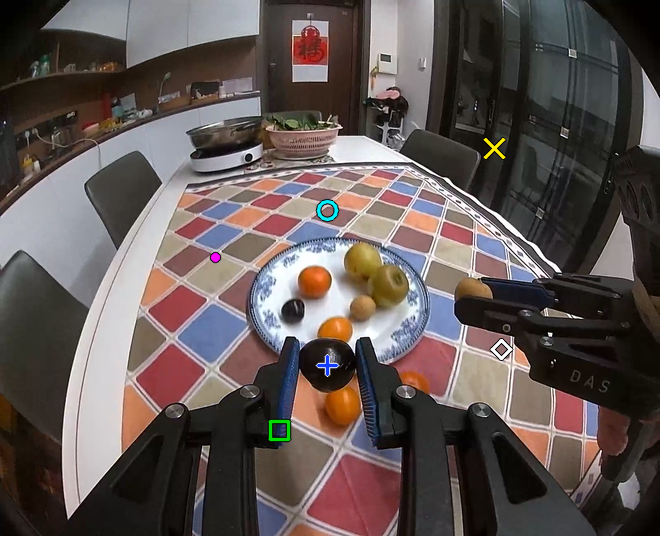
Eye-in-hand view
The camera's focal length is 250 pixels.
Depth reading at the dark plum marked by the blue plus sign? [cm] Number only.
10.9
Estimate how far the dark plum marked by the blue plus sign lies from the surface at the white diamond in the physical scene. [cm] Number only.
25.6
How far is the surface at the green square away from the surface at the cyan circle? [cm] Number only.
45.2
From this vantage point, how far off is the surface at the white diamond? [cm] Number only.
24.7
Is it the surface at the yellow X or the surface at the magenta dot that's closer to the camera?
surface at the magenta dot
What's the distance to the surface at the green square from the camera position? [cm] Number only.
6.5
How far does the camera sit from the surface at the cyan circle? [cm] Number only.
47.9
